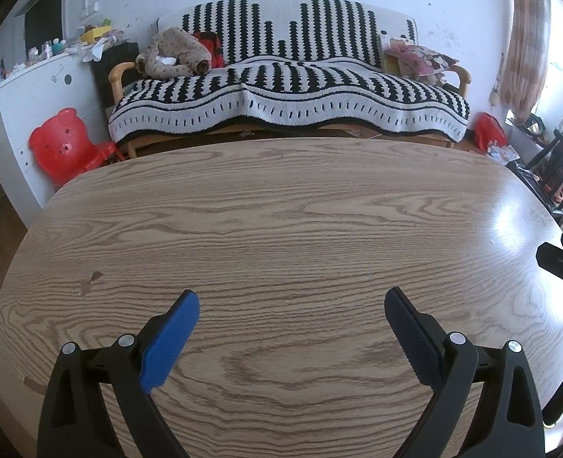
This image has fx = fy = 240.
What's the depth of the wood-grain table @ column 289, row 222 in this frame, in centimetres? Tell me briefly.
About 27.2 centimetres.
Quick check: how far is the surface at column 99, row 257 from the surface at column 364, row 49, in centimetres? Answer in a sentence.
It comes to 149.9 centimetres.
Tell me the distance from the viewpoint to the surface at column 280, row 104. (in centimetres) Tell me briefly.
77.0 centimetres or so.
